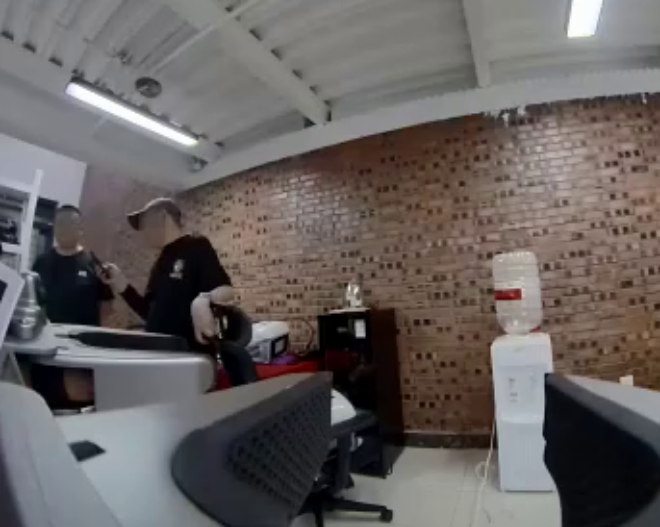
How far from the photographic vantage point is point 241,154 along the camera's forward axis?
3.140m

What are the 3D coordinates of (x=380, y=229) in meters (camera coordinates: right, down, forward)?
(0.368, -0.252, 2.180)

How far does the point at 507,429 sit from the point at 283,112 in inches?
122.24

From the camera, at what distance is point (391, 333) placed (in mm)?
1977

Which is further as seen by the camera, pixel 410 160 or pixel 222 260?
pixel 222 260

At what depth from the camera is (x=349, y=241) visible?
7.612 ft

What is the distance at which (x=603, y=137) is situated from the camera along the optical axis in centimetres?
126.7

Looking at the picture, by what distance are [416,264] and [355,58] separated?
1.648 metres

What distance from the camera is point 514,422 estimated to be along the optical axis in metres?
1.157

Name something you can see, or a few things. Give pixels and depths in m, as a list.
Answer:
- dispenser (524,408): 1.160 m

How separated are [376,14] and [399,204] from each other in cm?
135.2

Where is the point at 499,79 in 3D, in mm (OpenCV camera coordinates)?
(1243, -1471, 1736)

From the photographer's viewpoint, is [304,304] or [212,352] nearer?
[212,352]

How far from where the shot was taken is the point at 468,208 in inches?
71.29

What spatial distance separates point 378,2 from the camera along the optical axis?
1408 mm

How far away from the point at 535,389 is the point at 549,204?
1189 mm

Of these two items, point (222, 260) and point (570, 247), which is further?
point (222, 260)

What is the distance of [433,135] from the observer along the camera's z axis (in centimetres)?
198.1
